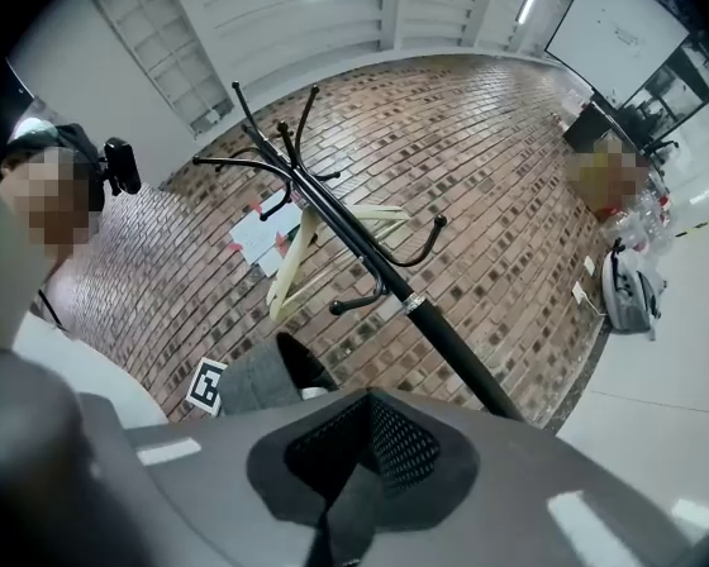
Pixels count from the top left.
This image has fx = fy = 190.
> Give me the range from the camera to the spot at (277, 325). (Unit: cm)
64.6
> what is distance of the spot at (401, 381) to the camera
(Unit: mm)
575
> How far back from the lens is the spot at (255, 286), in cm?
68.3
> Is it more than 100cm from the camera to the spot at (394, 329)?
No
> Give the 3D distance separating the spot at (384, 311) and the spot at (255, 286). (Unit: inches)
19.0
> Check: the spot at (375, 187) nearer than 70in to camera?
Yes
